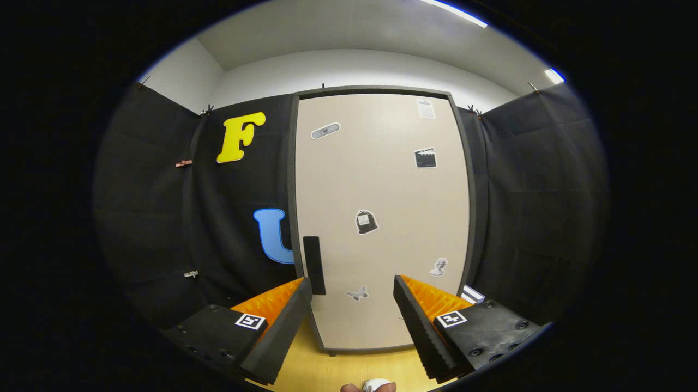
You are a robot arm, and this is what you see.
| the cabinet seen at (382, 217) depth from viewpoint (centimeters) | 33 |
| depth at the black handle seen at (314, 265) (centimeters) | 33 |
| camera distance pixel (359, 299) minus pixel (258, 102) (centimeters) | -40 |
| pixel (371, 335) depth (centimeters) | 34 |
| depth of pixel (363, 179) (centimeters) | 33 |
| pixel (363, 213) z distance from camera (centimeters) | 33 |
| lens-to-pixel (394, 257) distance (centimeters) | 33 |
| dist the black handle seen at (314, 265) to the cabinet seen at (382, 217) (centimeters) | 17 |
